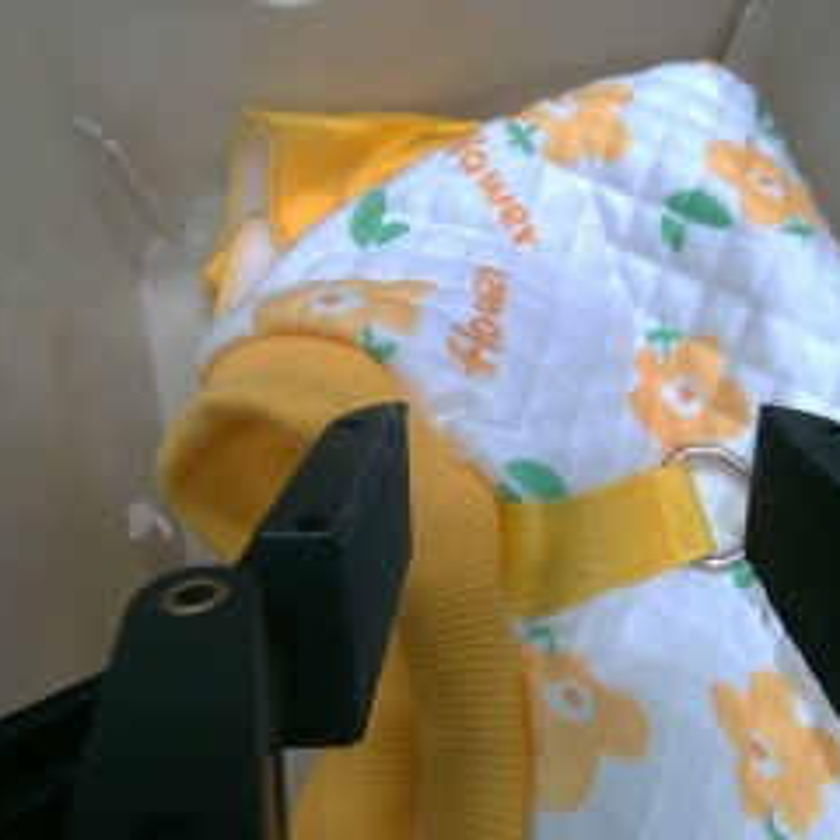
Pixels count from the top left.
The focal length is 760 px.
In terms of distance to the camera, between the yellow strap @ column 586, row 544 and the garment the larger belongs to the garment.
